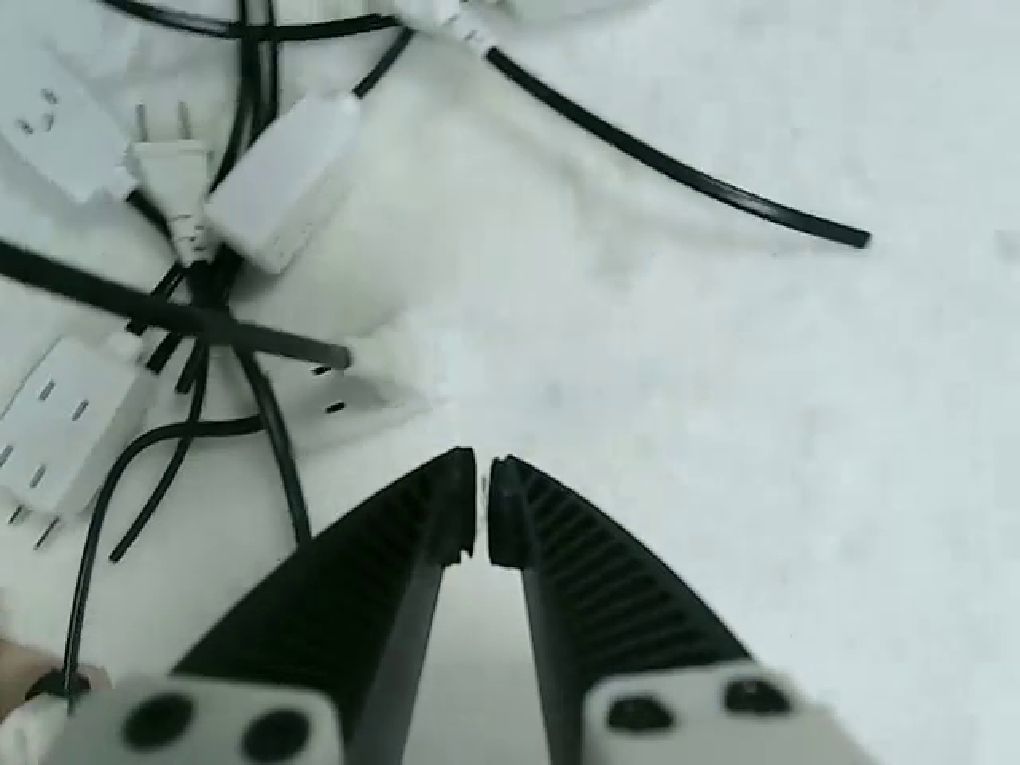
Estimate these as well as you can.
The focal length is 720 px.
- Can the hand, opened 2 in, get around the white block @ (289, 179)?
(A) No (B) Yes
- (B) Yes
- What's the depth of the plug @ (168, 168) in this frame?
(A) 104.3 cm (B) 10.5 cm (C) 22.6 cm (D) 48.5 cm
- (C) 22.6 cm
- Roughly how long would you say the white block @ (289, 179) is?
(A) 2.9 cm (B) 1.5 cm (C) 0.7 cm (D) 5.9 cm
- (D) 5.9 cm
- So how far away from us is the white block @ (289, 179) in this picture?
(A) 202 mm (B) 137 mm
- (A) 202 mm
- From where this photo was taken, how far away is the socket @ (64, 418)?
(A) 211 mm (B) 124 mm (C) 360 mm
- (A) 211 mm
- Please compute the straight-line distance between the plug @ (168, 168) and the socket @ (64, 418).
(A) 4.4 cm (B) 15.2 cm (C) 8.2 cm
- (C) 8.2 cm
